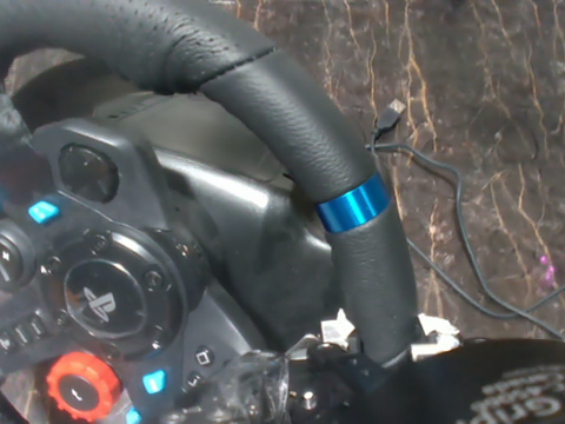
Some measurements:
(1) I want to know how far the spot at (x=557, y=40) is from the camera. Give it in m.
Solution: 0.522 meters
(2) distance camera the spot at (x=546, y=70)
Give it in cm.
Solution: 50.7 centimeters
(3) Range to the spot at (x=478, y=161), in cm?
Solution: 46.4 centimeters
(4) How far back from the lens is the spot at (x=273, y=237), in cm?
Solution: 27.3 centimeters
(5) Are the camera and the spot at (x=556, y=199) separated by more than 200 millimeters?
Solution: yes
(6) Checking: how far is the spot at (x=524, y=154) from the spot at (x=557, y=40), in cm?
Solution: 14.2 centimeters
